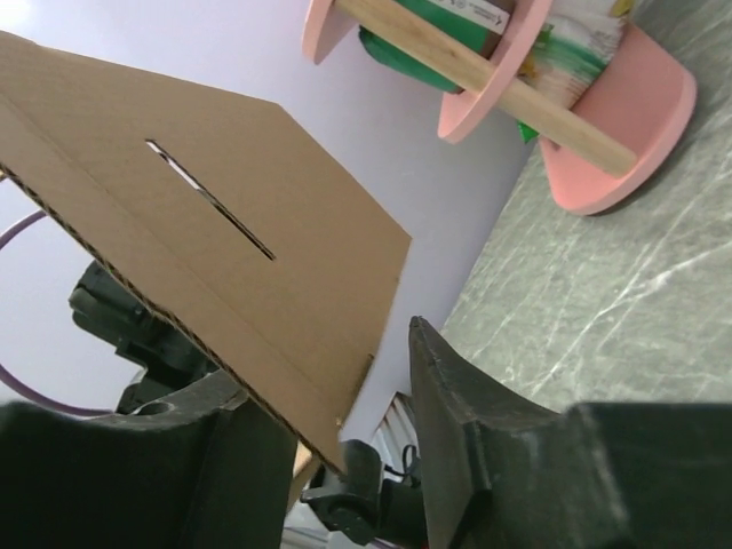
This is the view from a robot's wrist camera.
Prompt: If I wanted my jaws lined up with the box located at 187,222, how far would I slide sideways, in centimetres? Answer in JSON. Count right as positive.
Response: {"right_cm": -4.4}

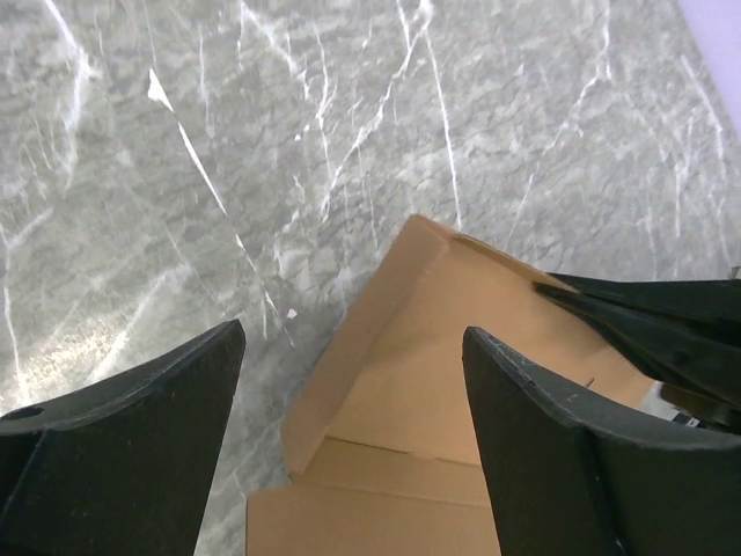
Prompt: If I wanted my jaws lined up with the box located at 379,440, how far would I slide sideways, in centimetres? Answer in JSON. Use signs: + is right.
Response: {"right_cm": 1.2}

